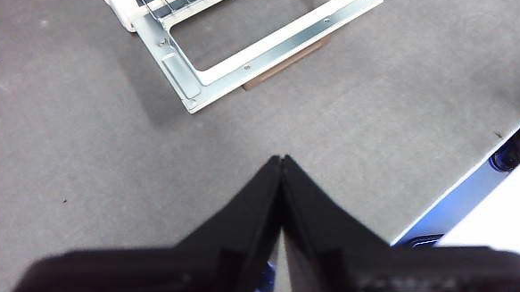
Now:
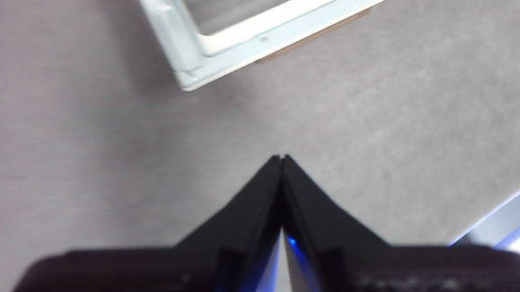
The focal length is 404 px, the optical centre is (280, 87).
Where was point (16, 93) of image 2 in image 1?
[58, 137]
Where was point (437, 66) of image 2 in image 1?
[393, 74]
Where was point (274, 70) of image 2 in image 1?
[261, 94]
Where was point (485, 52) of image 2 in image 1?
[431, 58]
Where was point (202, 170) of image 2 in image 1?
[210, 177]
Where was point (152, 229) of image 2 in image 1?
[173, 229]
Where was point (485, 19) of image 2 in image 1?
[427, 33]
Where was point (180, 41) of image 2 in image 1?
[183, 77]
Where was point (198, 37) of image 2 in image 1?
[196, 72]
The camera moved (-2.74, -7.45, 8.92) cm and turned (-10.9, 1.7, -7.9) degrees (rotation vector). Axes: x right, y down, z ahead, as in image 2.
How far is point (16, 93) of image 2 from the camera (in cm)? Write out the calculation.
In image 1: (58, 137)
Lens distortion: small
Corrected for the turn = (58, 137) rotated by (10.9, -1.7, 7.9) degrees = (42, 28)
Shift in y = 28 - 93 = -65 px
Pixels from centre = 28 - 87 = -59 px
Depth = (focal length × move down - pixels from centre × move ahead) / shift = (404 × (-7.45) - (-59) × 8.92) / (-65) = (-3009.8 - (-526.28)) / (-65) = -2483.52 / (-65) = 38.2 cm
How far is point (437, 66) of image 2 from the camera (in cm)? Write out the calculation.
In image 1: (393, 74)
Lens distortion: small
Corrected for the turn = (393, 74) rotated by (10.9, -1.7, 7.9) degrees = (388, 12)
Shift in y = 12 - 66 = -54 px
Pixels from centre = 12 - 87 = -75 px
Depth = (focal length × move down - pixels from centre × move ahead) / shift = (404 × (-7.45) - (-75) × 8.92) / (-54) = (-3009.8 - (-669)) / (-54) = -2340.8 / (-54) = 43.3 cm
